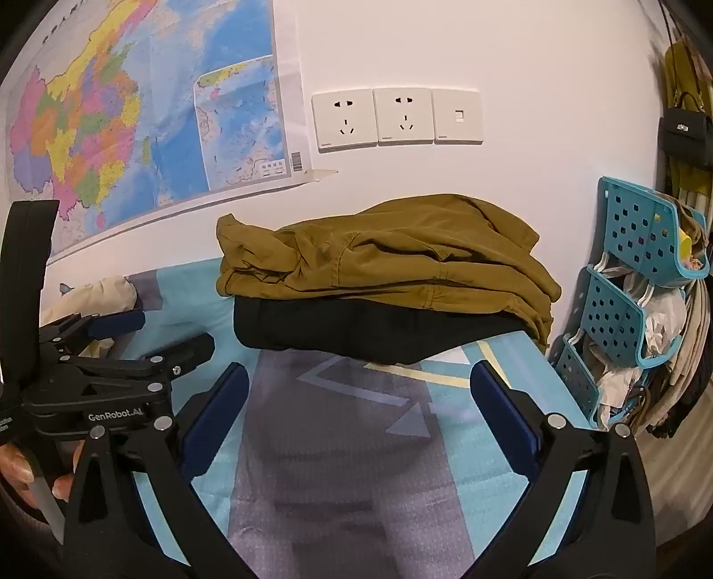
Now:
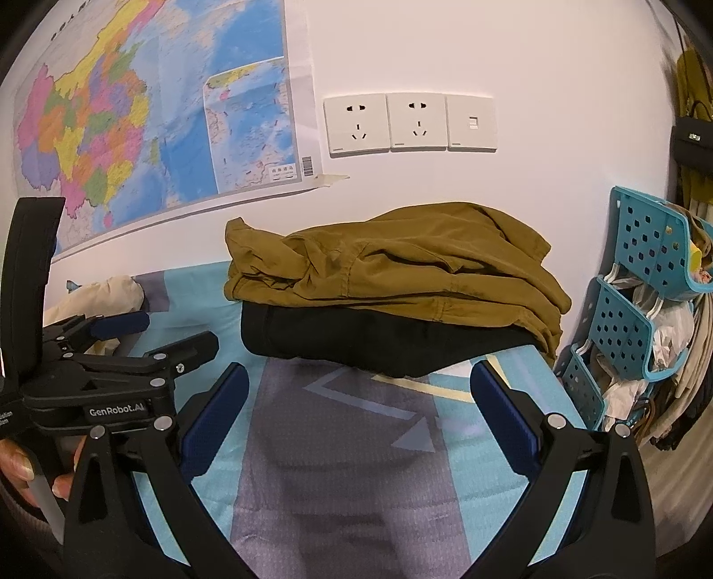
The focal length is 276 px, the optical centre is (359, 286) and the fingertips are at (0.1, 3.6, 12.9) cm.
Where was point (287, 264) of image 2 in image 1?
[279, 257]
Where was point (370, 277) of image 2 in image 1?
[359, 266]
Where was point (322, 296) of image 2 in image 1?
[314, 287]
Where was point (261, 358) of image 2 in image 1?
[255, 351]
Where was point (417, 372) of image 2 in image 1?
[409, 359]
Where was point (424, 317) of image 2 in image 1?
[414, 305]
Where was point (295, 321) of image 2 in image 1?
[287, 313]
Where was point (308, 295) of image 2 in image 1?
[299, 287]
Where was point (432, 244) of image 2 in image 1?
[421, 234]
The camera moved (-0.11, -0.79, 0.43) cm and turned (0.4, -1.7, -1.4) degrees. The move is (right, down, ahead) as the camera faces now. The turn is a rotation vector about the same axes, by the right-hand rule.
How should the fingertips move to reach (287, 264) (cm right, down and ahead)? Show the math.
Match in image 1: (279, 257)
Lens distortion: small
With the camera's turn undone = (279, 257) rotated by (-0.4, 1.7, 1.4) degrees = (289, 257)
Shift in y = 257 - 264 = -7 px, too small to triangulate
Estimated depth: about 29.9 cm
Right of the camera = (x - centre x) * depth / focal length = (287 - 359) * 29.9 / 276 = -7.8 cm
Down from the camera = (y - centre y) * depth / focal length = (264 - 286) * 29.9 / 276 = -2.4 cm
Offset = (right, down, depth) - fingertips = (-7.8, -2.4, 29.9) - (0.1, 3.6, 12.9) = (-7.9, -6.0, 17.0) cm
Between the fingers? no
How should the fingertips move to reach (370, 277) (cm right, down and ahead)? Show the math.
Match in image 1: (359, 266)
Lens distortion: small
With the camera's turn undone = (359, 266) rotated by (-0.4, 1.7, 1.4) degrees = (368, 268)
Shift in y = 268 - 277 = -9 px, too small to triangulate
Estimated depth: about 25.0 cm
Right of the camera = (x - centre x) * depth / focal length = (370 - 359) * 25.0 / 276 = 1.0 cm
Down from the camera = (y - centre y) * depth / focal length = (277 - 286) * 25.0 / 276 = -0.8 cm
Offset = (right, down, depth) - fingertips = (1.0, -0.8, 25.0) - (0.1, 3.6, 12.9) = (0.9, -4.4, 12.1) cm
Between the fingers? no
